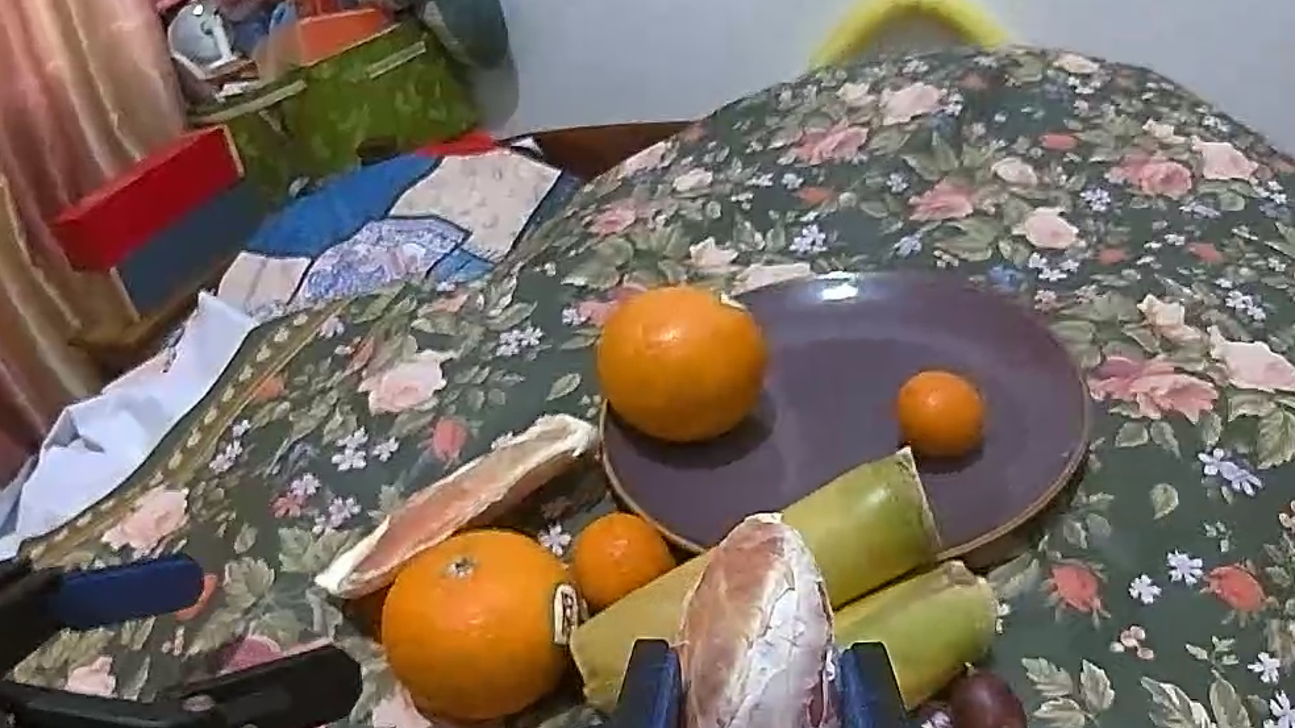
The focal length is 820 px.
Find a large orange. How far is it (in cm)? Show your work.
Pixel: (682, 356)
Edge pixels: (596, 364), (765, 364)
Size in pixels = 765 - 596 = 169 px
Actual size: about 6.6 cm
Depth = focal length * actual size / size in pixels = 820 * 6.6 / 169 = 32.0 cm
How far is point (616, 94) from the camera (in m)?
1.606
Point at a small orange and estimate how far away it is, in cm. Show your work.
Pixel: (939, 403)
Edge pixels: (896, 414), (985, 414)
Size in pixels = 985 - 896 = 89 px
Actual size: about 3.3 cm
Depth = focal length * actual size / size in pixels = 820 * 3.3 / 89 = 30.4 cm
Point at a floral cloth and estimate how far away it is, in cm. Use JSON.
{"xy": [1274, 635], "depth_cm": 22.9}
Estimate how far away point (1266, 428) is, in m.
0.299
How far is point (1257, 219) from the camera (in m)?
0.467
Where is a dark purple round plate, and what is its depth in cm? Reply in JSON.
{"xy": [842, 337], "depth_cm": 37.5}
